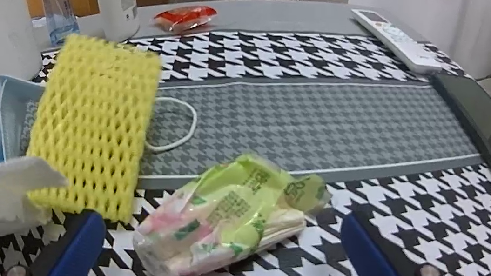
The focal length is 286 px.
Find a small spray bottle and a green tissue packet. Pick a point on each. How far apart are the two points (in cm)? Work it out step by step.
Small spray bottle: at (59, 9), depth ≈ 34.0 cm
Green tissue packet: at (226, 223), depth ≈ 11.7 cm
Gap in the image plane ≈ 32.3 cm
Depth gap = 34.0 - 11.7 = 22.3 cm
Total distance = √(gap in the image plane² + depth gap²) = √(32.3² + 22.3²) = 39.3 cm
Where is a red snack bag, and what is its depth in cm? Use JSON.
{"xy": [186, 18], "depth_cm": 34.0}
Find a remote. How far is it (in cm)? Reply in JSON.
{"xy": [399, 39], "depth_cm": 29.7}
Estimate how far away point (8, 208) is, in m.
0.094
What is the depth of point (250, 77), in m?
0.262
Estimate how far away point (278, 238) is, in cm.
12.7
